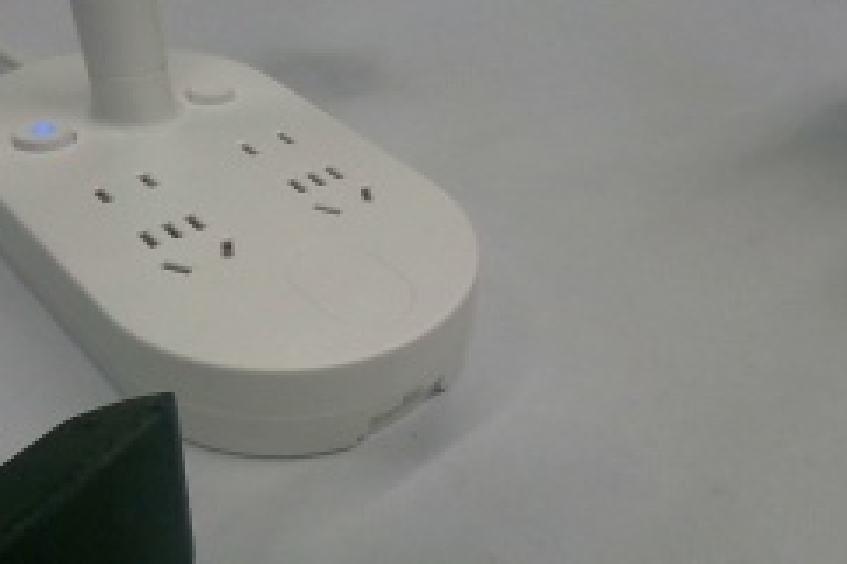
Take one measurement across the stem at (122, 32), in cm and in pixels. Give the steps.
Physical size: about 2.1 cm
Edges: (81, 39), (157, 27)
Size in pixels = sqrt((157 - 81)^2 + (39 - 27)^2) = 77 px
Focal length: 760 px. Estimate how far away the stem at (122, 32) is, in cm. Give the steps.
Depth = focal length * physical size / size in pixels = 760 * 2.1 / 77 = 20.7 cm
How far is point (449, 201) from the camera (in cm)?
21.7
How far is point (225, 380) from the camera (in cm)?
16.4
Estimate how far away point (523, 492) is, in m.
0.185
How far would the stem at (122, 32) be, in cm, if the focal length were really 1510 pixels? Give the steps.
Depth = focal length * physical size / size in pixels = 1510 * 2.1 / 77 = 41.2 cm
